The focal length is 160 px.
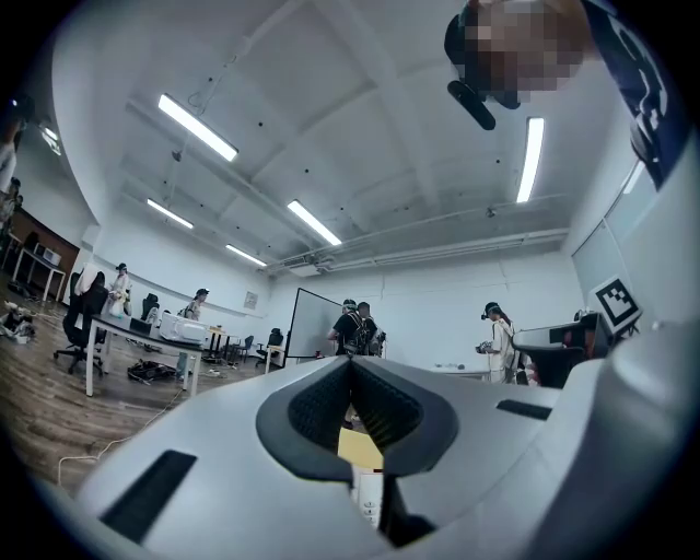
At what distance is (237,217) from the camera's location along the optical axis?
3.663 metres

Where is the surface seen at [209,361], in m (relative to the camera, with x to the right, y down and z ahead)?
(-3.577, 2.179, 3.254)

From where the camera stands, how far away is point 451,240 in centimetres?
334.6

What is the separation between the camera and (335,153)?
7.844ft

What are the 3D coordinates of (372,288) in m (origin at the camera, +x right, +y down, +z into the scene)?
(0.592, 0.268, 4.011)

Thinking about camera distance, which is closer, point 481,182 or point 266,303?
point 481,182

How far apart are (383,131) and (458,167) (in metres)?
1.494

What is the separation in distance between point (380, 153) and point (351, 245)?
2217 mm

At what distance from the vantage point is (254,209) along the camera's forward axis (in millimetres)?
3447

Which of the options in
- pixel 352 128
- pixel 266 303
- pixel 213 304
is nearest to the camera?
pixel 352 128

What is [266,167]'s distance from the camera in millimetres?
2465

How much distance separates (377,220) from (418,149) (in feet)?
6.138

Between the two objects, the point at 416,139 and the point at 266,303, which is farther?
the point at 266,303

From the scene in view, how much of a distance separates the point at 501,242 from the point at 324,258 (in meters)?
3.972

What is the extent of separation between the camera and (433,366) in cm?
251.8

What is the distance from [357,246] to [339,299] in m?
1.459

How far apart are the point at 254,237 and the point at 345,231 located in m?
2.734

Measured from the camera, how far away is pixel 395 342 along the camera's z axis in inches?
124.11

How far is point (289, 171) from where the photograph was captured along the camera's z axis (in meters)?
2.684

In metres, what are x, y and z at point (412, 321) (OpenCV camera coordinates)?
(1.309, 0.888, 3.168)

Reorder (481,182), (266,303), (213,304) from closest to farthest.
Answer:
(481,182)
(213,304)
(266,303)

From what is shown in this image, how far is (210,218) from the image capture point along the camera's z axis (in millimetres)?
3497
